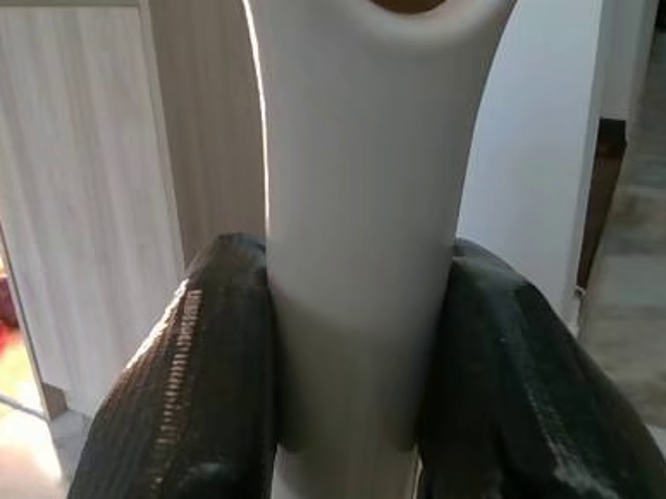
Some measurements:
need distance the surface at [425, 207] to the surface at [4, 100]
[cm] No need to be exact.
My estimate is 105 centimetres.
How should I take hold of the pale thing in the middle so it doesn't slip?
Grip its smooth sides firmly and evenly from both sides, and keep it steady as you lift.
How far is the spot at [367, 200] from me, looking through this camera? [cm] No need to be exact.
Around 7 centimetres.
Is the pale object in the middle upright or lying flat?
Upright
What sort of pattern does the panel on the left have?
It has a pale wood-grain pattern with streaks running up and down.
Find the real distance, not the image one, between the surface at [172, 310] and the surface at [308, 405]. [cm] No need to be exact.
About 2 centimetres.
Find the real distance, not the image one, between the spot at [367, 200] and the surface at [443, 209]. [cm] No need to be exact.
My estimate is 1 centimetre.
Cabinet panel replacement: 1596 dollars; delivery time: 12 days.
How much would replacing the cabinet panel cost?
1596 dollars
